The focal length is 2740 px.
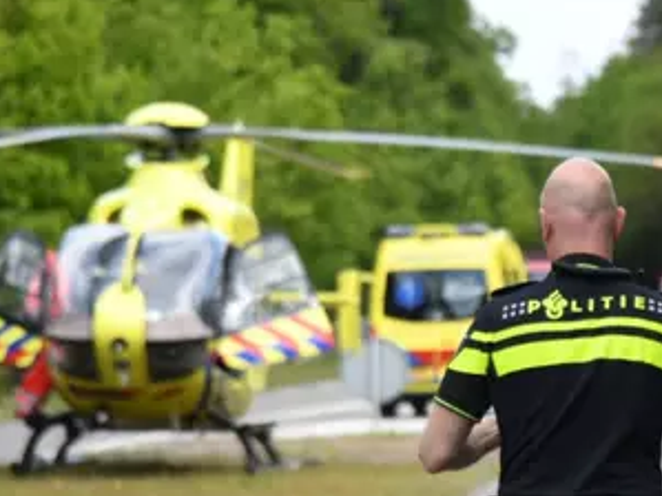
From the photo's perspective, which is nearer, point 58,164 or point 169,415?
point 169,415

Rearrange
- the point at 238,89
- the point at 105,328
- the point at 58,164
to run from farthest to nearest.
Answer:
1. the point at 238,89
2. the point at 58,164
3. the point at 105,328

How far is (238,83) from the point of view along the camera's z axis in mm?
60173

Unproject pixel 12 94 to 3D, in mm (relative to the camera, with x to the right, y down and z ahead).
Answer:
(-5693, -2750, 49369)

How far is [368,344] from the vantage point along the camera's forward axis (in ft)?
107

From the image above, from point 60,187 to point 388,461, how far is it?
20720mm

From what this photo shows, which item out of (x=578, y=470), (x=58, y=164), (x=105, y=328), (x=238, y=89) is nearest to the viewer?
(x=578, y=470)

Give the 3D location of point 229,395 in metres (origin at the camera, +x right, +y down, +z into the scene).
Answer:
(-1.03, 1.49, 27.81)

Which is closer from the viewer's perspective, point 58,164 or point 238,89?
point 58,164

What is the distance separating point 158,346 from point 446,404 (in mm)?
20644

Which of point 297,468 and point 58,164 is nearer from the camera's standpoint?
point 297,468

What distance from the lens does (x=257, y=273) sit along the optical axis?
27.9m

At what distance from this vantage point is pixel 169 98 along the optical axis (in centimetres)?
5626

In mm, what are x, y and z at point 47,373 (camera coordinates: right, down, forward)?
(-2849, 1260, 27735)

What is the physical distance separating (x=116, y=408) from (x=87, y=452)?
5.10 metres

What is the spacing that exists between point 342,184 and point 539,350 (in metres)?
60.6

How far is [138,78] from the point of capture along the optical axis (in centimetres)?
5252

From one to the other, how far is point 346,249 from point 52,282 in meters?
40.5

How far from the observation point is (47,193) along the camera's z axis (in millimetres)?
49283

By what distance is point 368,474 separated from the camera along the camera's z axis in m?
27.1

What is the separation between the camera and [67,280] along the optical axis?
27.2 m

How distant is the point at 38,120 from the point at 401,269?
24.0 feet

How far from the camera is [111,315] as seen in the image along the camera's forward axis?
26625 mm
